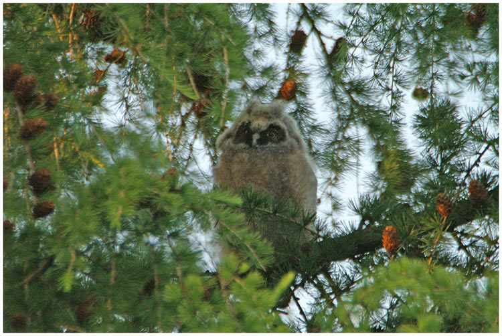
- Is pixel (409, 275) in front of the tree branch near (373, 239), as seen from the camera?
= yes
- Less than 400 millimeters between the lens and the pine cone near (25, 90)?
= no
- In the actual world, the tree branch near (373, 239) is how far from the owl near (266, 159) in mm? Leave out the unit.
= 215
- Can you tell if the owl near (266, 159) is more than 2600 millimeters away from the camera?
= no
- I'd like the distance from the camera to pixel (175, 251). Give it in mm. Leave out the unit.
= 747
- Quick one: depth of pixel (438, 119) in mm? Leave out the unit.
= 970
